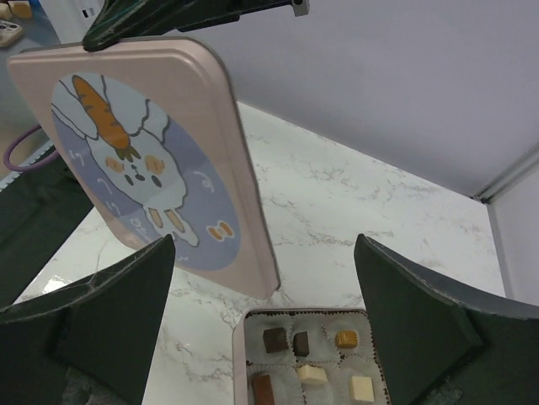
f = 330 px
Does a rightward nudge carry the lid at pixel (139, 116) away from the centre or toward the centre of the image?
Answer: toward the centre
If x were measured leftward from the right edge, which of the lid and the image centre would have the higher x, the object or the centre?
Answer: the object
